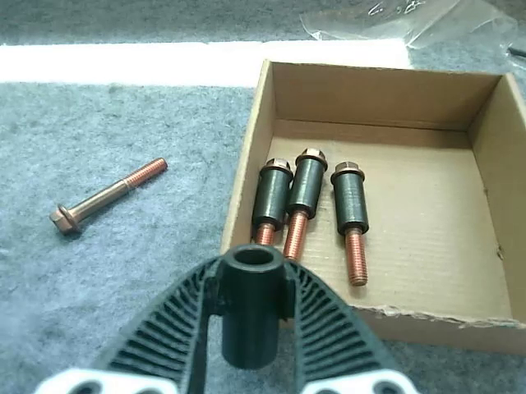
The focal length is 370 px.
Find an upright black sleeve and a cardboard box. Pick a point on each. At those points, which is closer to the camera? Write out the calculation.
Upright black sleeve: at (249, 312), depth ≈ 11.4 cm
Cardboard box: at (246, 164), depth ≈ 18.6 cm
Compare the depths: 11.4 < 18.6
Closer: upright black sleeve
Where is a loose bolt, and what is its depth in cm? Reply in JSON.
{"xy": [107, 198], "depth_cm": 22.9}
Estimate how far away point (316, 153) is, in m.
0.230
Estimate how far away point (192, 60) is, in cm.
32.1
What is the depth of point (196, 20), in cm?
35.5
